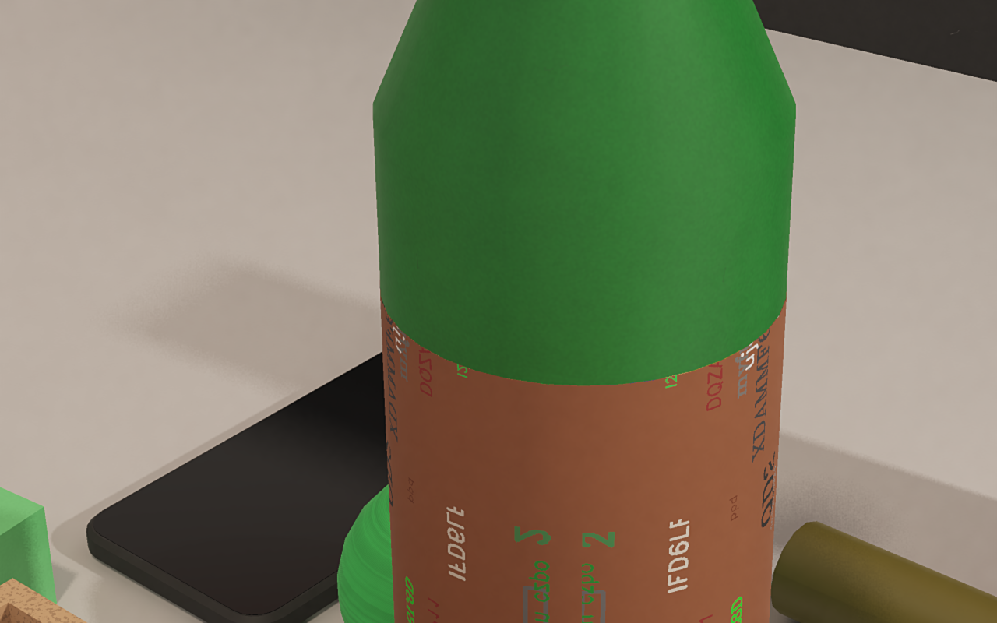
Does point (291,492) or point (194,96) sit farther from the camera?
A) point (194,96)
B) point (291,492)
A
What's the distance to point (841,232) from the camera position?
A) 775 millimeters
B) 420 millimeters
A
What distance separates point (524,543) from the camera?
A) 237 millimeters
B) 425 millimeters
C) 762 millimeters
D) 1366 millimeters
B
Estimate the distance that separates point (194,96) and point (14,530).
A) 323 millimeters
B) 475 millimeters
A
